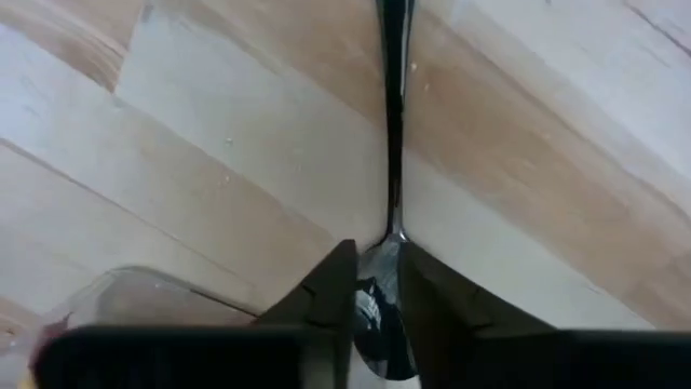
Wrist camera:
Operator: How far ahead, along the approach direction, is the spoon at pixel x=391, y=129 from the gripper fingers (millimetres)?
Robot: 20
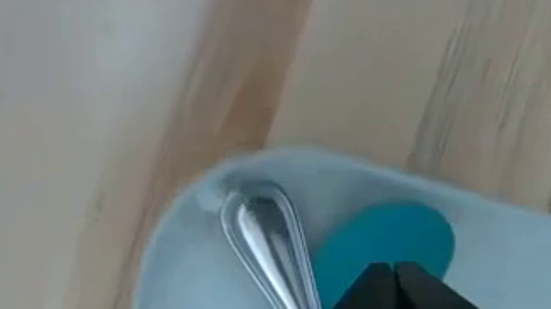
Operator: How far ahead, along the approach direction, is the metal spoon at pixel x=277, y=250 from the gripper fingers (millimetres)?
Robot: 56
